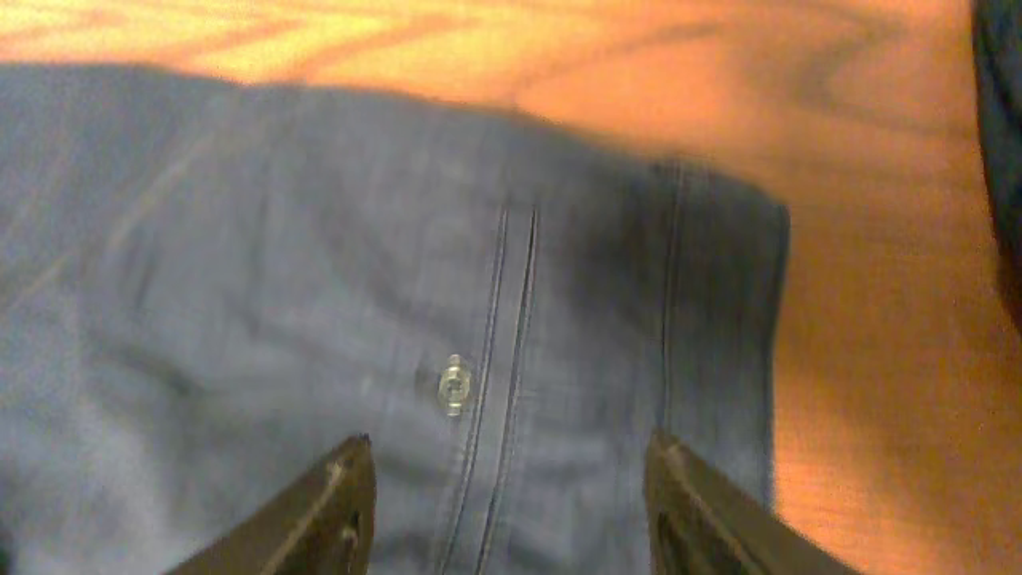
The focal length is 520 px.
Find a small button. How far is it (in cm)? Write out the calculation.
Pixel: (455, 377)
Edge pixels: (450, 416), (458, 357)
Apparent size = √((458 - 450)² + (416 - 357)²) = 60 px
Physical size ≈ 2.4 cm
Depth = focal length × physical size / apparent size = 520 × 2.4 / 60 = 20.8 cm
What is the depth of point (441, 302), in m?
0.222
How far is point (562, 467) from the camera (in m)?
0.202
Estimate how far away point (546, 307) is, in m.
0.215
